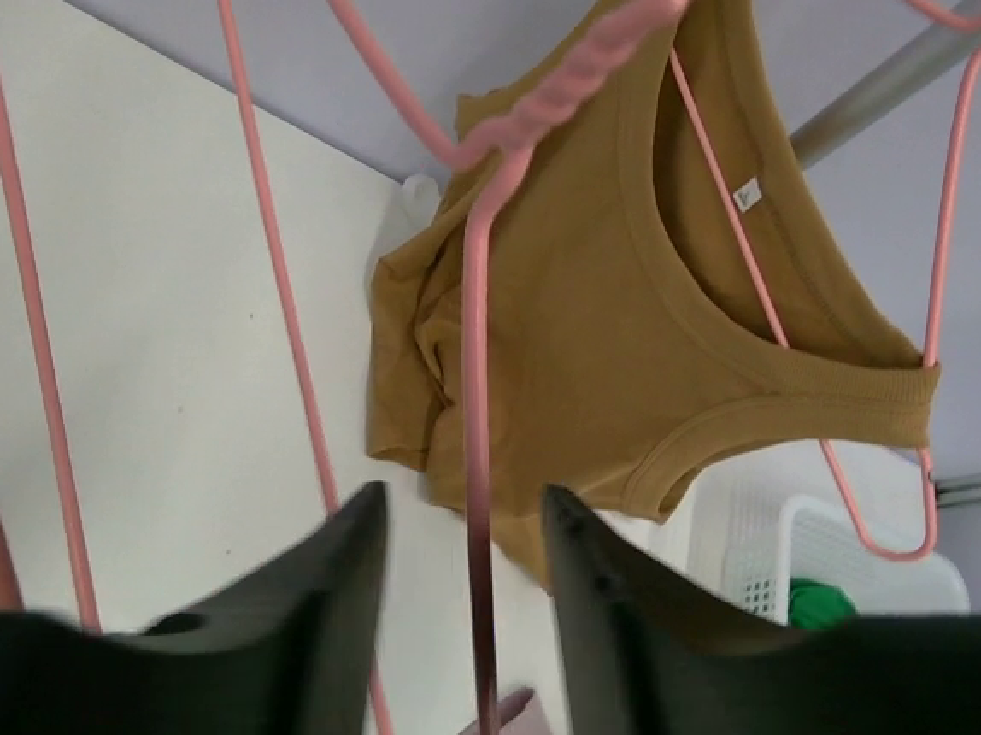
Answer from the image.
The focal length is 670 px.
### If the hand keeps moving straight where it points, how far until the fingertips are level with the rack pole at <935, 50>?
Along where the gripper points, the separation between its tips and the rack pole at <935, 50> is 21.4 cm.

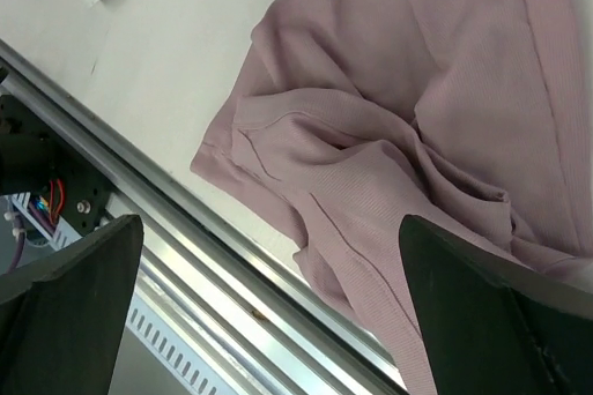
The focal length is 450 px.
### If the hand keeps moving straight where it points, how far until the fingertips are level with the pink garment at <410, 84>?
Along where the gripper points, the separation between its tips and the pink garment at <410, 84> is 15.2 cm.

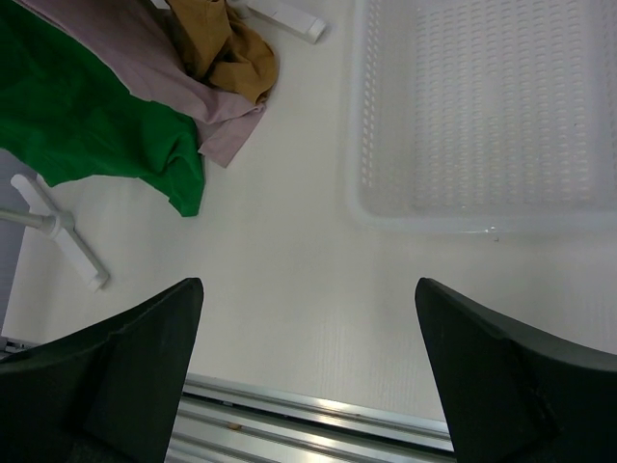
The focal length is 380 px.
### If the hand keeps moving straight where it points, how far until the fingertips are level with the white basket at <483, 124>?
Along where the gripper points, the separation between its tips and the white basket at <483, 124> is 28.2 cm.

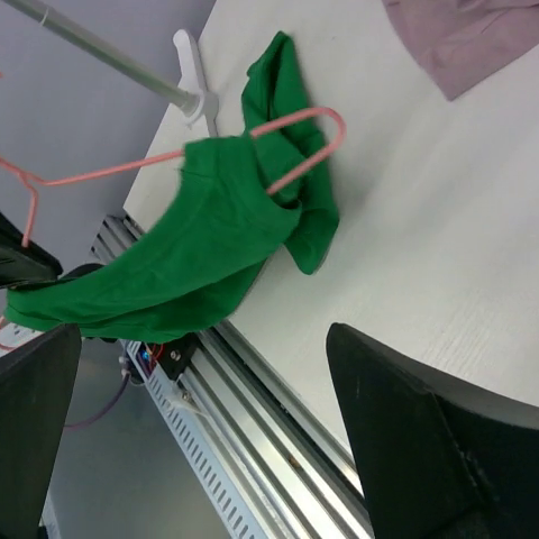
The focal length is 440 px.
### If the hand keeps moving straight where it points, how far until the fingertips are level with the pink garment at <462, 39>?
Along where the gripper points, the separation between its tips and the pink garment at <462, 39> is 30.4 cm.

